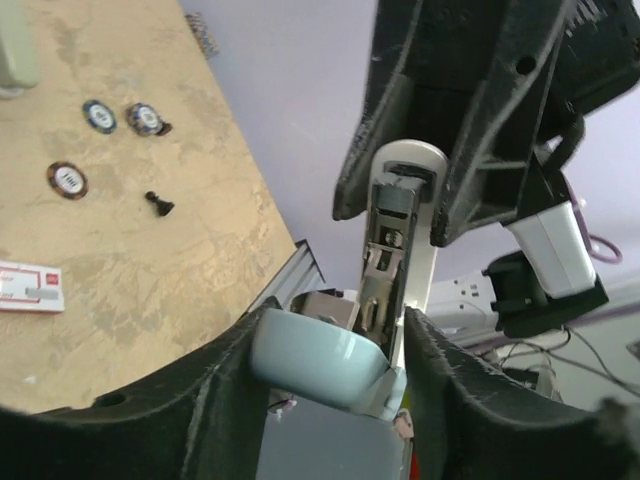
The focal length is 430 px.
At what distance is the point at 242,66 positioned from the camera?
0.79 meters

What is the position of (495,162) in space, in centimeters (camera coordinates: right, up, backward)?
(7.2, 3.2, -17.1)

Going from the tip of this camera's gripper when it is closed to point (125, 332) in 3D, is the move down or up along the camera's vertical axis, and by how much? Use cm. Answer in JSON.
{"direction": "down", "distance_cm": 6.8}

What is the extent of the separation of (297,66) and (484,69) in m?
0.62

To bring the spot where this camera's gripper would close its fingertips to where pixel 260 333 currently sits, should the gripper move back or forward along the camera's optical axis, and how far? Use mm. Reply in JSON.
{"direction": "back", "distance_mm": 39}

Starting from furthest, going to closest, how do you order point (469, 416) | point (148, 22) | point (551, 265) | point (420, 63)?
point (148, 22) > point (551, 265) > point (420, 63) > point (469, 416)

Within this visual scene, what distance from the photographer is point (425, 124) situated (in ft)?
0.66

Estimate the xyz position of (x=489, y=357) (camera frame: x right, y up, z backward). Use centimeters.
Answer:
(34.6, -24.0, -84.2)

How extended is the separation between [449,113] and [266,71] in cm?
64.5

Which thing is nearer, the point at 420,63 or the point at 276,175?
the point at 420,63

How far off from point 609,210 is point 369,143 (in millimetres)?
766

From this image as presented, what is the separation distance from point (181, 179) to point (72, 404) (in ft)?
1.03

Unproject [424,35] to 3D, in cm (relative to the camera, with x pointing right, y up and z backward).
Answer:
(4.8, 9.4, -19.3)

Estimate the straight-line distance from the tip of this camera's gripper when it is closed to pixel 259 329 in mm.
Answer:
40

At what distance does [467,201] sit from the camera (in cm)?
15.2

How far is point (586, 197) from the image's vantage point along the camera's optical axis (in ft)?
2.41

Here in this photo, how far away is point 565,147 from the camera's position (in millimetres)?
278

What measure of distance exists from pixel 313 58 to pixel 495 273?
18.98 inches

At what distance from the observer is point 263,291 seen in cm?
70.2

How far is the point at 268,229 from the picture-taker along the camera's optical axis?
2.551 feet

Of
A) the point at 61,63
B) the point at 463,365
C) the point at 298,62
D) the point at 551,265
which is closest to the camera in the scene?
the point at 463,365

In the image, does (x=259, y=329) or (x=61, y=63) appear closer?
(x=259, y=329)

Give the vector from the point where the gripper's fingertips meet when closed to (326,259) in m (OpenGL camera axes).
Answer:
(0.008, -0.015, -0.737)

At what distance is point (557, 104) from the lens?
0.26 meters

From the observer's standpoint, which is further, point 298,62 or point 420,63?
point 298,62

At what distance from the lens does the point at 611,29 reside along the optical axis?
218mm

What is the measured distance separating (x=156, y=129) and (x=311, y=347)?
1.765 feet
